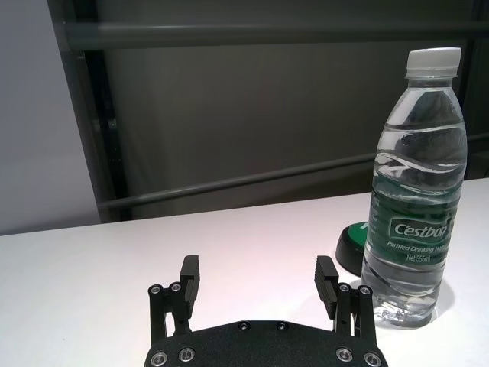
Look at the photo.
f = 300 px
how long the bottle at pixel (420, 164) in real life
Round it. Write numbers in words.
twenty-two centimetres

